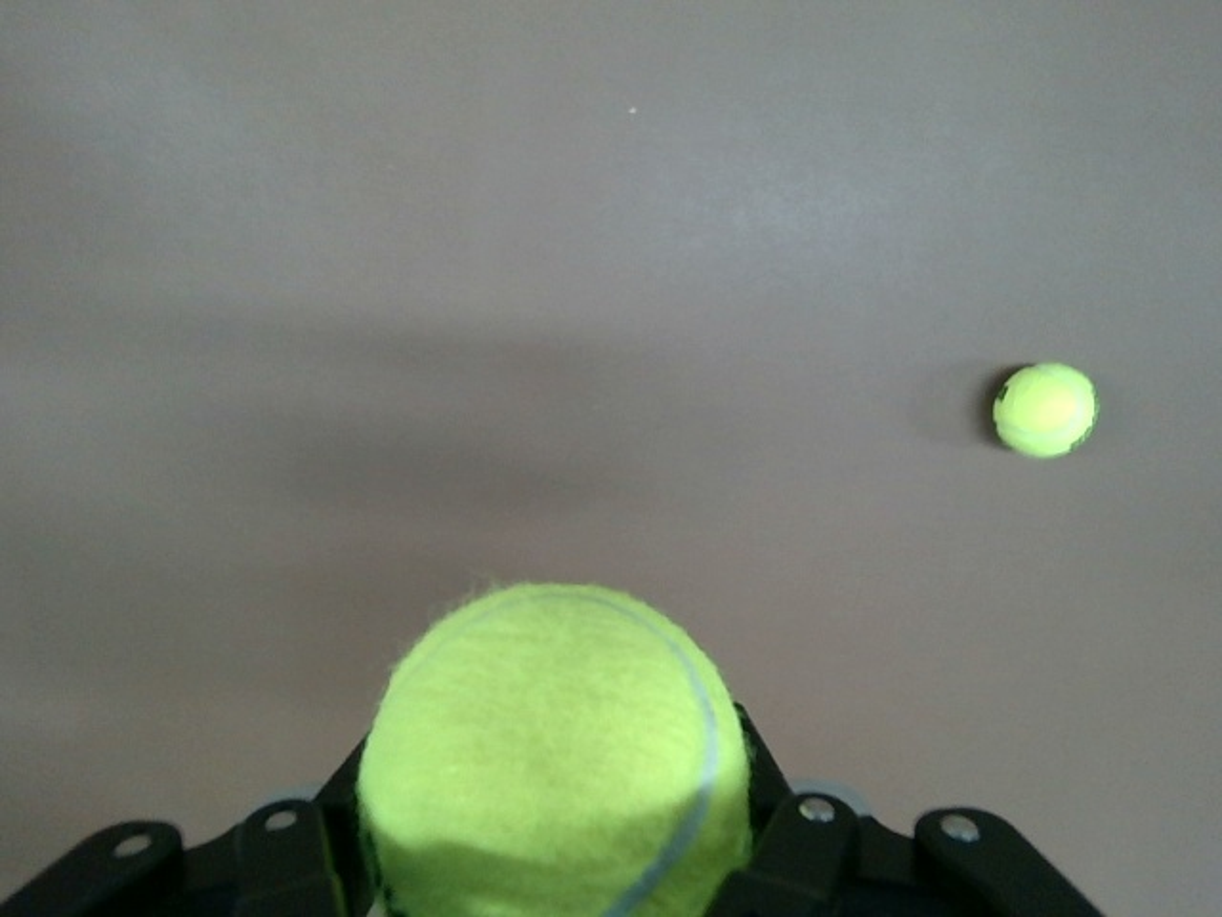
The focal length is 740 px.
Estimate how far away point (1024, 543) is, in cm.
60.1
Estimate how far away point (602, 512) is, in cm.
61.0
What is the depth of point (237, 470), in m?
0.613
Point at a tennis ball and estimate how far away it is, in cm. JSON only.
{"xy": [558, 772], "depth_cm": 11.0}
